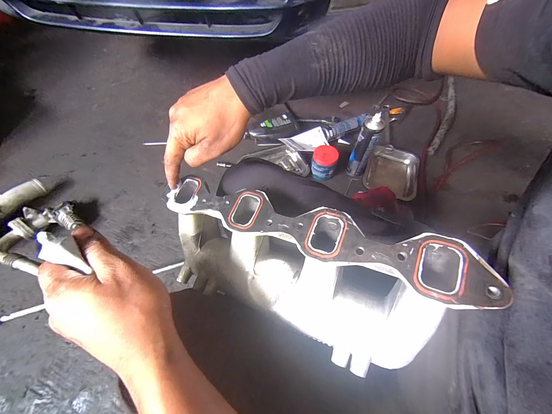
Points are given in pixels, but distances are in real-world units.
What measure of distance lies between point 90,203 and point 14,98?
80.6 centimetres

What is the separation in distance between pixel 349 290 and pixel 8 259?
0.918m

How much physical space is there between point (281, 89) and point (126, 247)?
75.4 cm

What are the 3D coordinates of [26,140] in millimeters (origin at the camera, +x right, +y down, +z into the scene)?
(-1071, -286, 1005)

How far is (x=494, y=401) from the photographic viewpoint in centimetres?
19.4

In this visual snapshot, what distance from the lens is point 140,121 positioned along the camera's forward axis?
1091 mm

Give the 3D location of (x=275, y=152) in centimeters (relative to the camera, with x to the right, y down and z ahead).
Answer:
(-0.2, -22.3, 96.2)

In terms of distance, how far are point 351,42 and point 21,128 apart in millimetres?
1465

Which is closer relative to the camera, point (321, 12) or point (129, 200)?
point (321, 12)

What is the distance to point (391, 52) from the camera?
0.927 ft

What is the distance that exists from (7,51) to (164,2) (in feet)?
3.797

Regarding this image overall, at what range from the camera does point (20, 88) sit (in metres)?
1.135

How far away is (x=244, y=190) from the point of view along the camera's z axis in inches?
12.29

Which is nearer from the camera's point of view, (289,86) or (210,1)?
(289,86)

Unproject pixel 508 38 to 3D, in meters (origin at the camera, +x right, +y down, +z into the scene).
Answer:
(0.208, -0.151, 0.210)

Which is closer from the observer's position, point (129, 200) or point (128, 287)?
point (128, 287)

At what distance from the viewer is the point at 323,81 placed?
0.970 ft

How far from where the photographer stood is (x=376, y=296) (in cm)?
27.1

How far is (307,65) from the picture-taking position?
0.909 feet

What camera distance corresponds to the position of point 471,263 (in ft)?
0.671

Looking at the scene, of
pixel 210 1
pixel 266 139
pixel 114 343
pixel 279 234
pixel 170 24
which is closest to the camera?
pixel 114 343

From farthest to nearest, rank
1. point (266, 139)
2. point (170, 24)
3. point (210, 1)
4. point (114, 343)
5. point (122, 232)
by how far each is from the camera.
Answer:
point (266, 139) > point (122, 232) > point (170, 24) > point (210, 1) > point (114, 343)

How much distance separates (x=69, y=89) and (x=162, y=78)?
1.585ft
